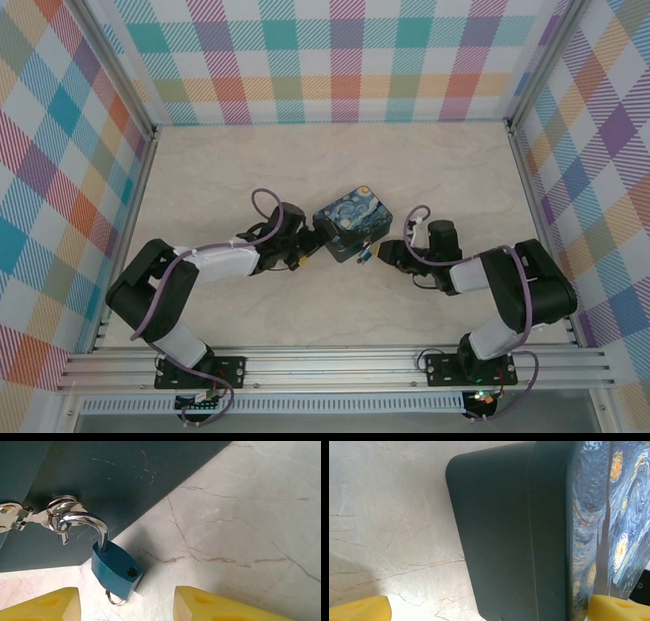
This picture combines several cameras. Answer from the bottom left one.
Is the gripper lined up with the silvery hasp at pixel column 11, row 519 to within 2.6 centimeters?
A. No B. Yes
A.
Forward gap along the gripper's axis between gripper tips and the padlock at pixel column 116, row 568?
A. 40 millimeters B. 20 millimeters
B.
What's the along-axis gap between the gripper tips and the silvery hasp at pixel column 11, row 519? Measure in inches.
0.5 inches.
